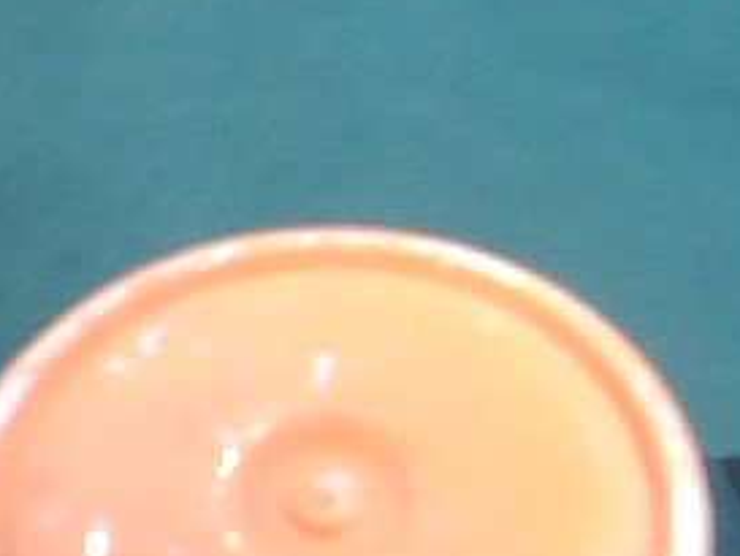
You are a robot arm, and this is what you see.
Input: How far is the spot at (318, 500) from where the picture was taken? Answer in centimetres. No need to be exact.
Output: 9 centimetres
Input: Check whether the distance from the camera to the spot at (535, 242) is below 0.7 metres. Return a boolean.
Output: true
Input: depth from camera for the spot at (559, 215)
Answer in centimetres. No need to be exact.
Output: 46 centimetres
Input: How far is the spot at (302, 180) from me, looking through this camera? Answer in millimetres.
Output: 467 millimetres
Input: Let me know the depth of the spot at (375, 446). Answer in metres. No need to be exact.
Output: 0.09 metres
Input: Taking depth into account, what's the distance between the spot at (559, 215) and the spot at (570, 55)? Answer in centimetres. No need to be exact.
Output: 8 centimetres
